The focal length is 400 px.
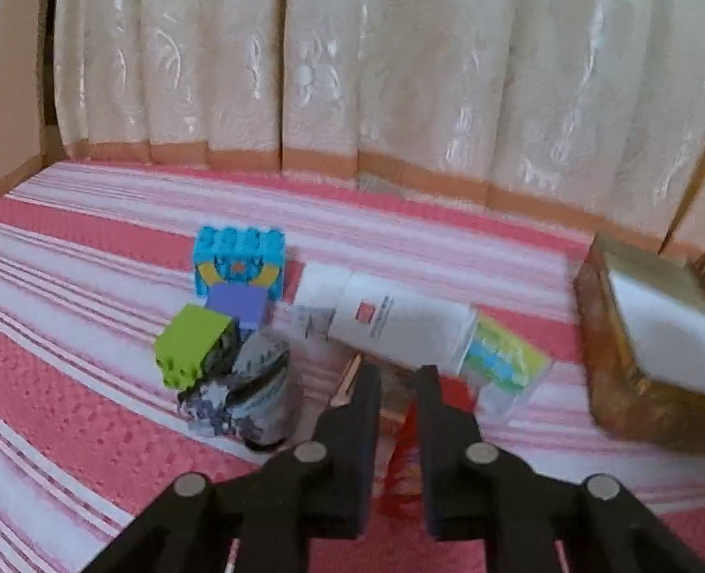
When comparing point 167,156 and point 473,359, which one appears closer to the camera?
point 473,359

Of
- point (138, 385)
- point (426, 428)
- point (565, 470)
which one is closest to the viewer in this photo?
point (426, 428)

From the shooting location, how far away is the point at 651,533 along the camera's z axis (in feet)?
0.144

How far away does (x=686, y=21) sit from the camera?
0.240 meters

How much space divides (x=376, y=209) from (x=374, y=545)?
1.075ft

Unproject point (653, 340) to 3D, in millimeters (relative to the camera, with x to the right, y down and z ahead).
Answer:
(254, 49, 261)

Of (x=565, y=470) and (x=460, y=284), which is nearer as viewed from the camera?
(x=565, y=470)

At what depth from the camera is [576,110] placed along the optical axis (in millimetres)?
342

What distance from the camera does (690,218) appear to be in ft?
1.205

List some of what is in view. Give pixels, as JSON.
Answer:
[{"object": "red-striped cloth", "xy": [57, 418]}, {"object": "red brick", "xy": [404, 466]}]

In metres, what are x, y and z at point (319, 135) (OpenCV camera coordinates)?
(-0.039, -0.164, 0.408)

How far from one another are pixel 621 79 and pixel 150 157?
58.3 centimetres

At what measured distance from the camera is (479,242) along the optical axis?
1.237 ft

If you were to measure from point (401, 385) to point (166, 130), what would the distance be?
440 millimetres

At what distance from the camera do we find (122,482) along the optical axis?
14.7 cm

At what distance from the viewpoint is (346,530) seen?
67 millimetres

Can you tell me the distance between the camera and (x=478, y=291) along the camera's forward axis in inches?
12.09

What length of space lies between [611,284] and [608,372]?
0.074 meters
